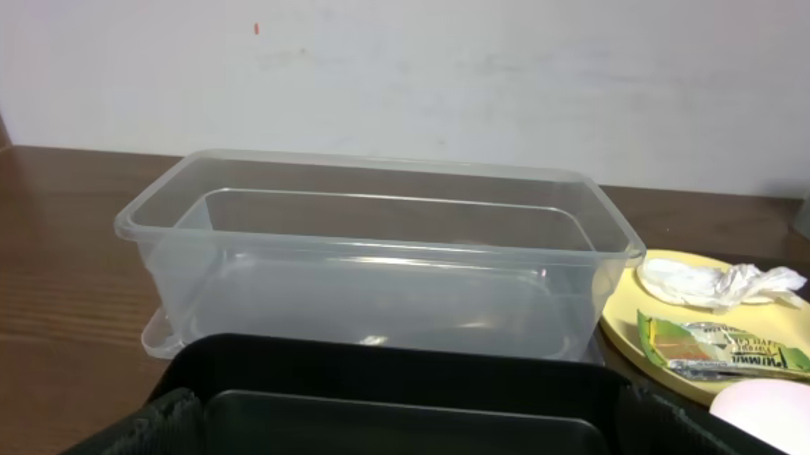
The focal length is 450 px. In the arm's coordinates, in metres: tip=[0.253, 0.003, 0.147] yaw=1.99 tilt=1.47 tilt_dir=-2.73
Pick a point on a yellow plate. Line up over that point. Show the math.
Yellow plate: pixel (799, 328)
Where the gripper would land: below the picture
Gap right in the picture ≈ 0.332 m
Gap up in the picture ≈ 0.212 m
Picture right, in the arm's axes = (cos(yaw), sin(yaw)) = (cos(1.99), sin(1.99)) = (-0.407, 0.913)
Picture up, in the arm's axes = (-sin(yaw), cos(yaw)) = (-0.913, -0.407)
Move = gap right × picture right + gap up × picture up = 0.332 × (-0.407, 0.913) + 0.212 × (-0.913, -0.407) = (-0.329, 0.217) m
Target = tip + move = (0.253, 0.003) + (-0.329, 0.217) = (-0.076, 0.220) m
Distance to move = √((-0.329)² + 0.217²) = 0.394 m
Lined up before the move (within 0.02 m)? 0.394 ≥ 0.02, so no
